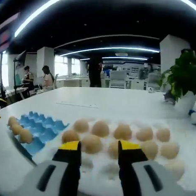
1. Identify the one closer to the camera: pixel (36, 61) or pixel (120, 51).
Pixel (36, 61)
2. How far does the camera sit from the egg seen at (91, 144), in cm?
Approximately 14.3 cm
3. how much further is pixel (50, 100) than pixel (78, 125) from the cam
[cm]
Approximately 36.3 cm
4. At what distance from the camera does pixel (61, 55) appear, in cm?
Approximately 517.5 cm
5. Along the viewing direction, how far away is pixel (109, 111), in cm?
Approximately 38.3 cm
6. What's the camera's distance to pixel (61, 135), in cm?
Approximately 18.0 cm
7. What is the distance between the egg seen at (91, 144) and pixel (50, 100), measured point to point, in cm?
Approximately 53.7 cm
